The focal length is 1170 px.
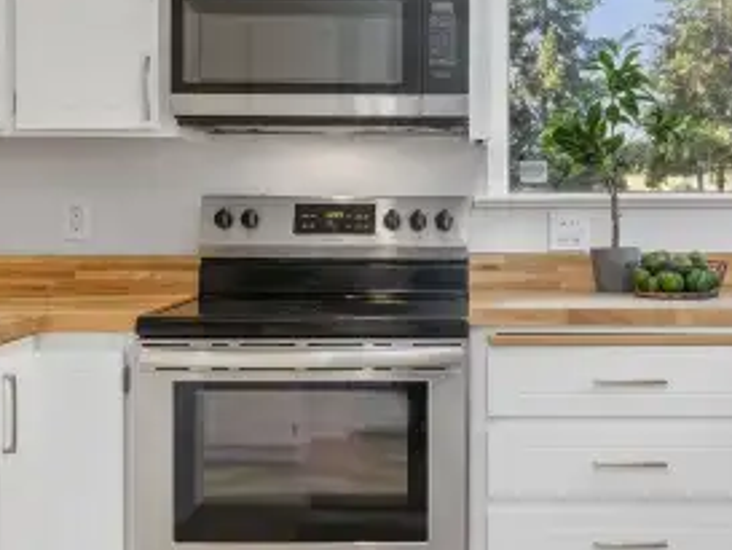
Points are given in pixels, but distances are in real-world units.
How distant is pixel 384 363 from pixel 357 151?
85 cm

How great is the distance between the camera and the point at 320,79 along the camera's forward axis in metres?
2.83

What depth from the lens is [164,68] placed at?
2.96 meters

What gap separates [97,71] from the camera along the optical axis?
297 cm

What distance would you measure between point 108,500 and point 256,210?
886mm

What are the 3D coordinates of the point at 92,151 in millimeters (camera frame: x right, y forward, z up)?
(-754, 3319, 344)

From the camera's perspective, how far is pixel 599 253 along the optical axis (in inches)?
120

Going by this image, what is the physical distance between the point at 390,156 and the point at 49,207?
38.0 inches

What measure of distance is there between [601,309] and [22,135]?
1.54 metres

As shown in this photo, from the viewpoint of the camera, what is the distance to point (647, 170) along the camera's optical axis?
326 centimetres

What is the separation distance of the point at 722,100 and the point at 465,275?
0.92 m

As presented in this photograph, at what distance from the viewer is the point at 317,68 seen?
9.26 ft

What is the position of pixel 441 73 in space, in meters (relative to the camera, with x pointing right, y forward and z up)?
(0.18, 2.80, 0.49)

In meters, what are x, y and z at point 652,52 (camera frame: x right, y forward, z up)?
(0.83, 3.28, 0.64)

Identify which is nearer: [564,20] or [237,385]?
[237,385]

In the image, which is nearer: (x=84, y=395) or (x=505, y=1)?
(x=84, y=395)

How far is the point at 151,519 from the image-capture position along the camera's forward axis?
2.65 metres

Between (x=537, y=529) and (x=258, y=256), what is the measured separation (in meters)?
1.07

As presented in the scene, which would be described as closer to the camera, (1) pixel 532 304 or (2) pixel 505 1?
(1) pixel 532 304

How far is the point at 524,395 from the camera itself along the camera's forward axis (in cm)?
262

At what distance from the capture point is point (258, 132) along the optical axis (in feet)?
10.6
